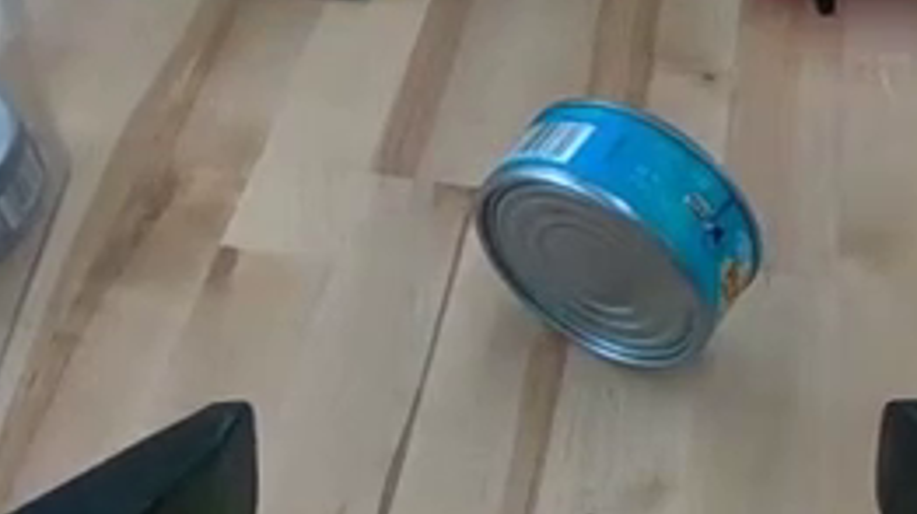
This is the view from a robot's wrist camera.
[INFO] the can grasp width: 8 cm.
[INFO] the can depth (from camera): 32 cm.
